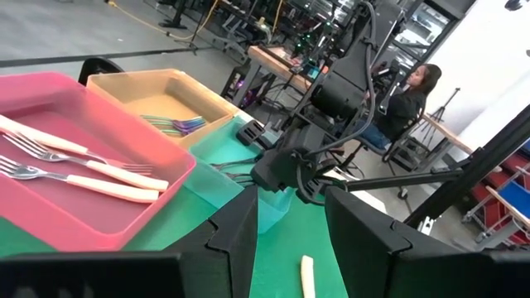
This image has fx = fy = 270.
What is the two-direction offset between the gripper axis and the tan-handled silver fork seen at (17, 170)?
Left 30.3 centimeters; down 7.2 centimeters
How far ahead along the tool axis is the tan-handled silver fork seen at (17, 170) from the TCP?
18.6 centimeters
